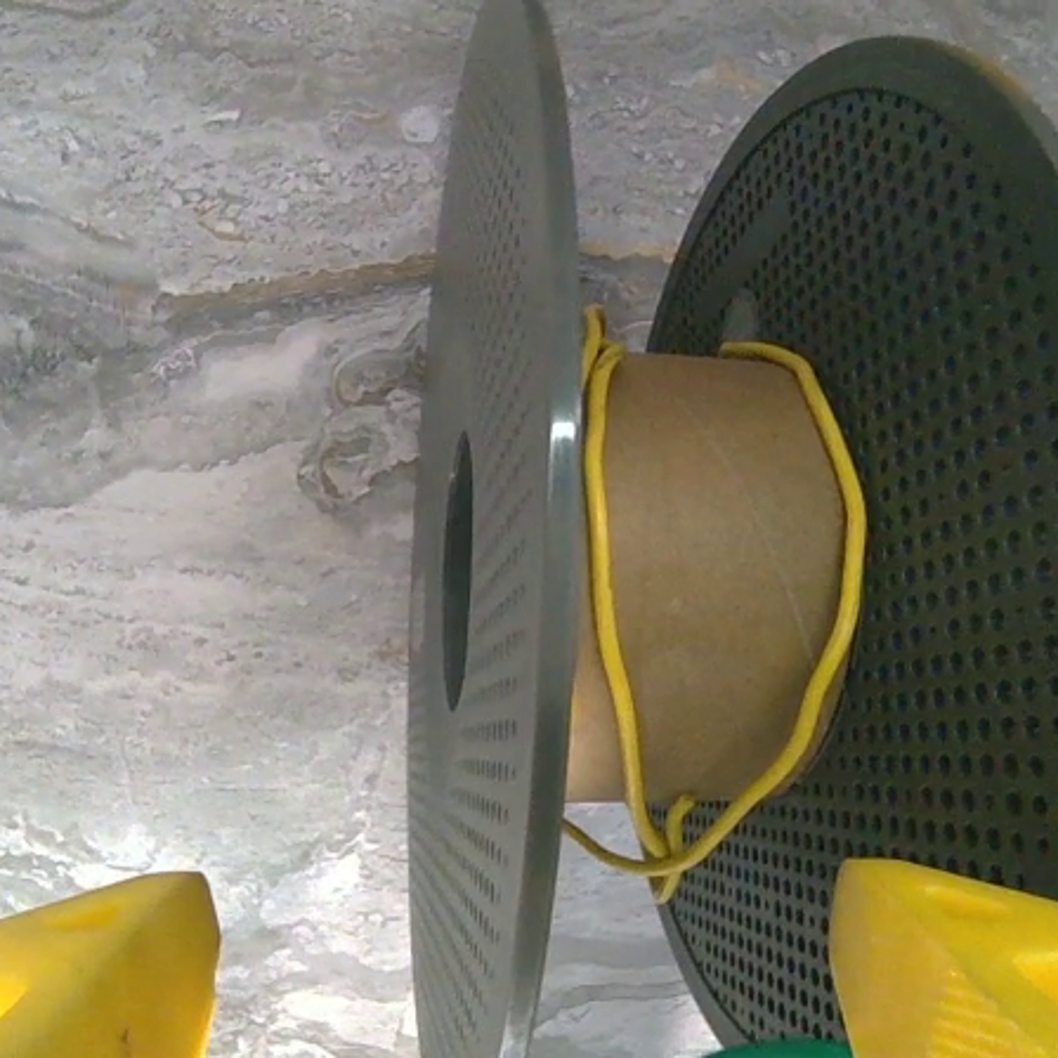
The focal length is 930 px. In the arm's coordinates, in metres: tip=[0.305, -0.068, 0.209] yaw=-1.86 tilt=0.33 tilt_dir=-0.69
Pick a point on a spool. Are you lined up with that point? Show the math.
Spool: pixel (964, 355)
Going straight down, the gripper lands at: (510, 885)
Offset right in the picture ~ 0.069 m
Offset up in the picture ~ 0.058 m
Picture right, in the arm's axes = (cos(yaw), sin(yaw)) = (cos(-1.86), sin(-1.86)) = (-0.285, -0.958)
Picture up, in the arm's axes = (-sin(yaw), cos(yaw)) = (0.958, -0.285)
Move = offset right * picture right + offset up * picture up = 0.069 * (-0.285, -0.958) + 0.058 * (0.958, -0.285) = (0.036, -0.083) m
New position = tip + move = (0.305, -0.068) + (0.036, -0.083) = (0.341, -0.151) m
Length of the move = sqrt(0.036**2 + (-0.083)**2) = 0.090 m
Lined up (within 0.02 m)? 0.090 >= 0.02, so no
